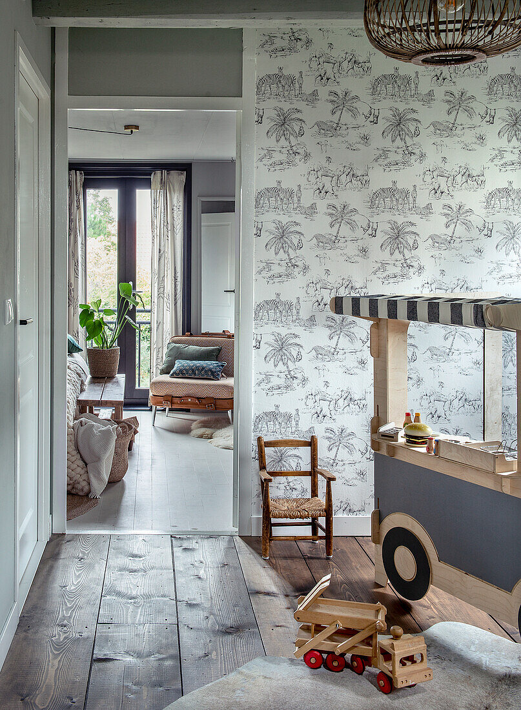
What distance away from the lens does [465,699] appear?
83.2 inches

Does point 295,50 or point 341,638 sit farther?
point 295,50

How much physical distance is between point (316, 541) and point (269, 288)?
54.2 inches

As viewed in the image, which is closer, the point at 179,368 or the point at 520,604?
the point at 520,604

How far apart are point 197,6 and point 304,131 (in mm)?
896

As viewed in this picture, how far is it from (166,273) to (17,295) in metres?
4.79

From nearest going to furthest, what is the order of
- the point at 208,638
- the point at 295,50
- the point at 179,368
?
the point at 208,638 → the point at 295,50 → the point at 179,368

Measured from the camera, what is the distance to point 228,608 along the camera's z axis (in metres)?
2.75

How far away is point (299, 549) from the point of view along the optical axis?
3.47 meters

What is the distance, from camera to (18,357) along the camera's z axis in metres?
2.69

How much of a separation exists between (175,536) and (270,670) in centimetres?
141

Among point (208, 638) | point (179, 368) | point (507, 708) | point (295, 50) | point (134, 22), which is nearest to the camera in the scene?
point (507, 708)

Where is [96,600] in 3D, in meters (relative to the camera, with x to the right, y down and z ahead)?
(-0.68, 1.03, 2.80)

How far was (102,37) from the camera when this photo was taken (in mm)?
3471

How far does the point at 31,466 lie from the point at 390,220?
224cm

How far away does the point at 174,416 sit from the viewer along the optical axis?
702 centimetres

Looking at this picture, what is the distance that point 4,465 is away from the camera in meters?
2.41

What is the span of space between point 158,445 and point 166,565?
8.63 feet

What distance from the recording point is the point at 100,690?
7.07 feet

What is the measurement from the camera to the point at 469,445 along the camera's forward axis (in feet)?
8.21

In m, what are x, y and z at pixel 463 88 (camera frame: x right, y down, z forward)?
(1.08, -1.41, 3.55)

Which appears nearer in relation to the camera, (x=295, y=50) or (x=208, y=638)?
(x=208, y=638)

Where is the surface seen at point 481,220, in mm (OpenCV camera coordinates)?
(1200, -729, 3633)
